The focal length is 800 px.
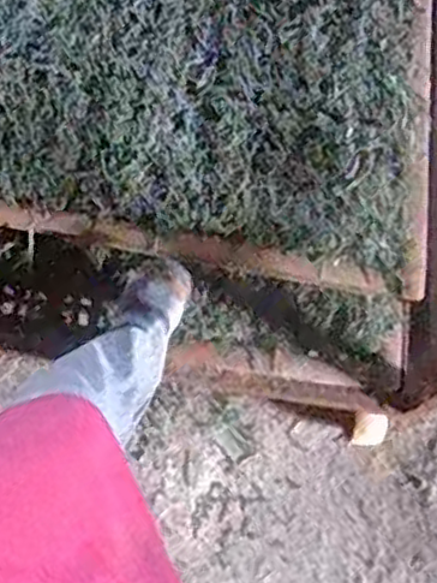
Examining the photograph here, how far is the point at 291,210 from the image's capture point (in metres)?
1.19

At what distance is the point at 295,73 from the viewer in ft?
4.19

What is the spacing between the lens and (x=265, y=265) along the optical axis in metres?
1.21

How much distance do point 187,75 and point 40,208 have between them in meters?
0.33

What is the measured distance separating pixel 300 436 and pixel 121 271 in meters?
0.43

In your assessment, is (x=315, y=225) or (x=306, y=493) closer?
(x=315, y=225)

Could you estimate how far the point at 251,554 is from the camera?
4.411 ft

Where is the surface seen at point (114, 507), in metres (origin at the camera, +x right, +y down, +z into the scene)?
(-0.092, 0.188, 0.725)

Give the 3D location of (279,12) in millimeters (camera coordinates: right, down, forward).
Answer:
(105, -474, 1330)

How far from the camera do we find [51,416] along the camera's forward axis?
713 mm

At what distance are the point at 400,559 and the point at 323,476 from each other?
0.17 metres

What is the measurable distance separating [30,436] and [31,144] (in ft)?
2.04

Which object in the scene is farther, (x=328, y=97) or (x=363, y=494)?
(x=363, y=494)

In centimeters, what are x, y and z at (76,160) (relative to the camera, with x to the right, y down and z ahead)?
(-21.6, -19.8, 119.3)

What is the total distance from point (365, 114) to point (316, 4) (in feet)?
0.78

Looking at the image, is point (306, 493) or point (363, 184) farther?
point (306, 493)

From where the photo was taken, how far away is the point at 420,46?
131.7 cm

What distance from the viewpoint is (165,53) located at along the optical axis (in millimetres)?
1275

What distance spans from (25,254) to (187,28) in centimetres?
46.4

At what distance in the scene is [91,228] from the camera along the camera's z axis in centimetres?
118.0

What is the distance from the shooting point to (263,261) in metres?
1.21
